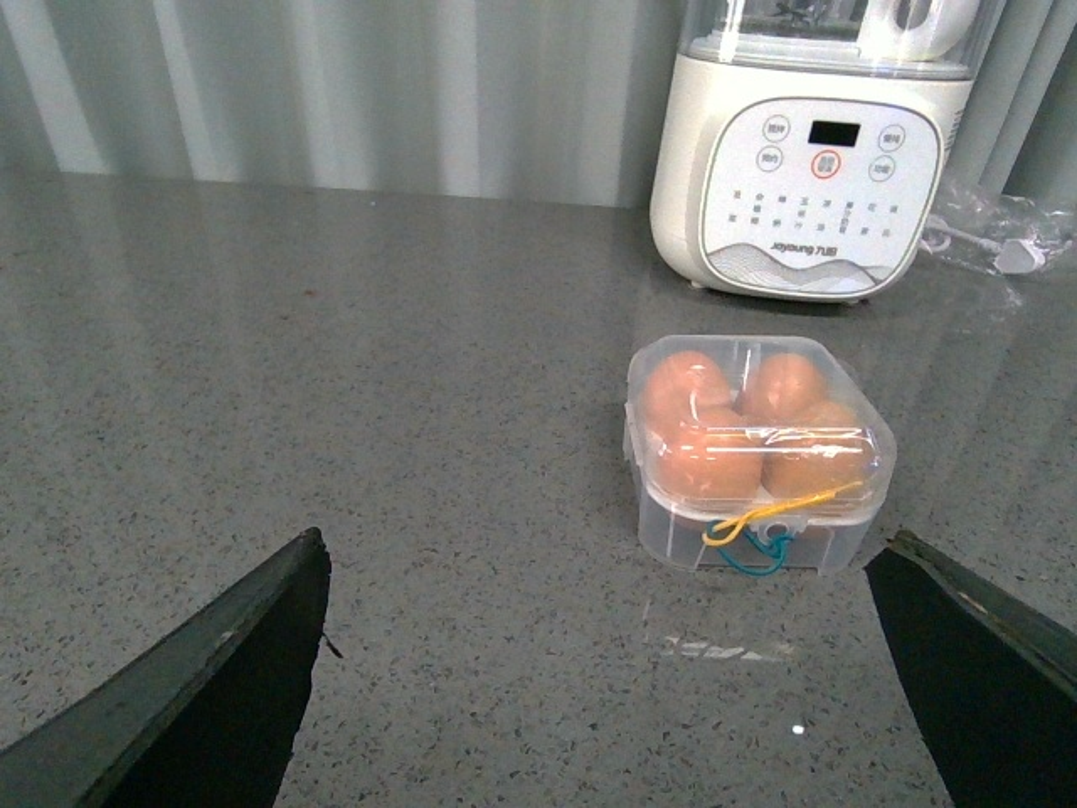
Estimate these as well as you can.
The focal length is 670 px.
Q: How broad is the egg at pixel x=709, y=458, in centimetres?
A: My estimate is 3.9cm.
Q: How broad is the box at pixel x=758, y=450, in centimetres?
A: My estimate is 10.5cm.
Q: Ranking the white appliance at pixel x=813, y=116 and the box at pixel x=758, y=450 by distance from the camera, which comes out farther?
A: The more distant is the white appliance.
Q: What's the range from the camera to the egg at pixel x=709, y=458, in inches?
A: Looks like 10.1in.
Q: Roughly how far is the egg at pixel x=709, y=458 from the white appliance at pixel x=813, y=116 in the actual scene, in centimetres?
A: Just about 29.7cm.
